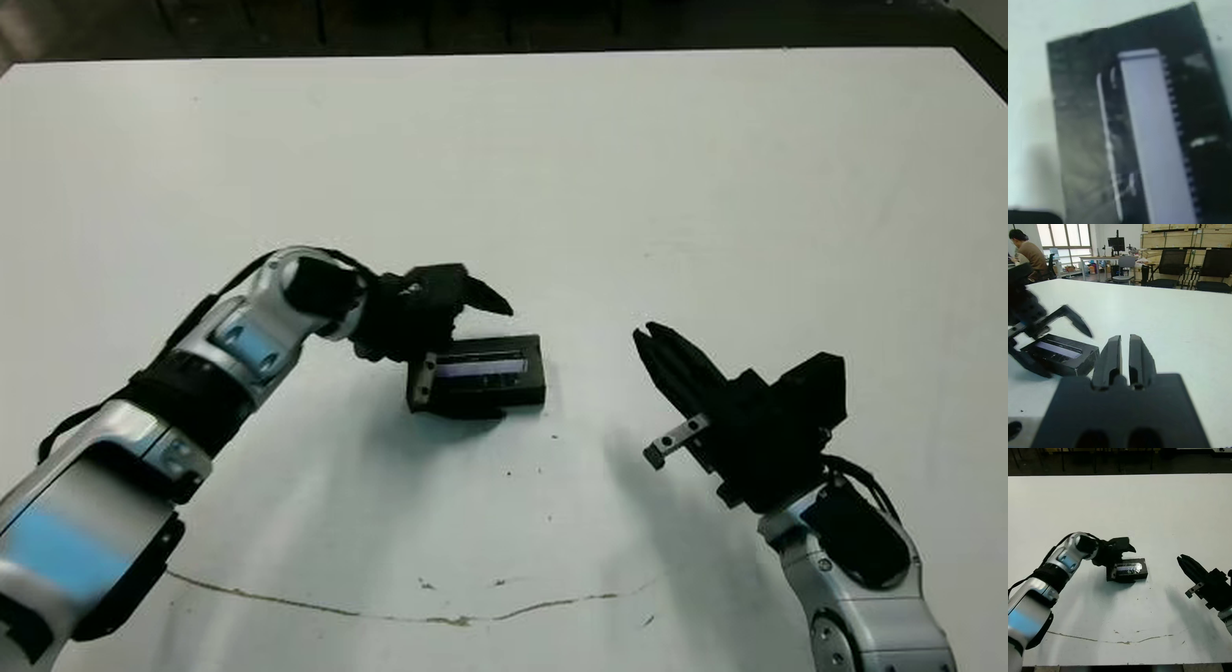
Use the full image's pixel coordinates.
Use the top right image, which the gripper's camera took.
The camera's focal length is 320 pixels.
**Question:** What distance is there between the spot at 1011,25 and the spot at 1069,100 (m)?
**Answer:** 0.057 meters

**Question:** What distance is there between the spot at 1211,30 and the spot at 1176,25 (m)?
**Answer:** 0.026 meters

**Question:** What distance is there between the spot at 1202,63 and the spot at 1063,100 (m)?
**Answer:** 0.040 meters

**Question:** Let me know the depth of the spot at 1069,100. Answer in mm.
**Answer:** 91 millimeters

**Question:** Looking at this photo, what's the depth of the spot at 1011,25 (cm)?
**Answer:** 13.0 centimeters

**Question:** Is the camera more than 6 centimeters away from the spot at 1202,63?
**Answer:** yes

